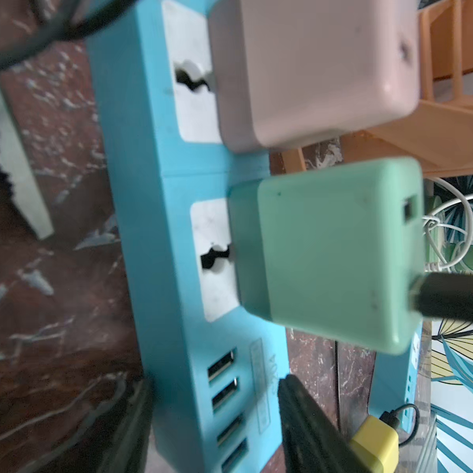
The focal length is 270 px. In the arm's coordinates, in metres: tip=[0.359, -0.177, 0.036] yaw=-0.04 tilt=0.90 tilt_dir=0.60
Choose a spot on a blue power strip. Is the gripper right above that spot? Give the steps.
Blue power strip: at (216, 365)
Going straight down, the gripper lands at: (214, 385)
Offset right in the image: about -0.006 m
Offset up in the image: about 0.012 m
Image right, in the arm's axes = (cos(yaw), sin(yaw)) = (cos(-0.04), sin(-0.04)) = (0.999, -0.040)
Image up, in the arm's axes = (-sin(yaw), cos(yaw)) = (0.040, 0.999)
Move = offset right * image right + offset up * image up = -0.006 * (0.999, -0.040) + 0.012 * (0.040, 0.999) = (-0.006, 0.012) m
Target = tip + move = (0.359, -0.177) + (-0.006, 0.012) = (0.353, -0.165) m
Distance to move = sqrt((-0.006)^2 + 0.012^2) = 0.013 m
Lined up (within 0.02 m)? 0.013 < 0.02, so yes
